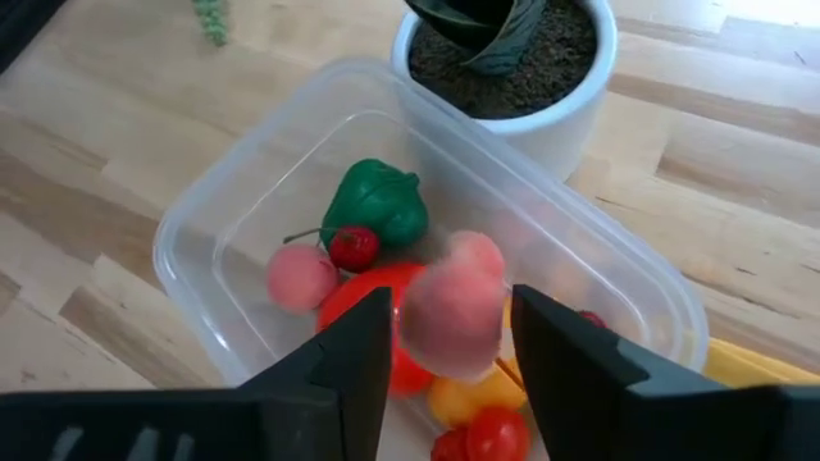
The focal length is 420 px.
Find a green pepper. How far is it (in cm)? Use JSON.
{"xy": [374, 206], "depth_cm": 19.7}
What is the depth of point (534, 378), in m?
0.09
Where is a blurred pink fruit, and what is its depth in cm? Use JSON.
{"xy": [451, 305], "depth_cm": 10.0}
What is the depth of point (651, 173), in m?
0.22
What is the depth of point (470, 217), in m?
0.23
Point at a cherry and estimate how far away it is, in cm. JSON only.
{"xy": [352, 243], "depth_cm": 18.6}
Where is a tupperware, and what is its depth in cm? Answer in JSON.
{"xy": [194, 258], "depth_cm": 16.6}
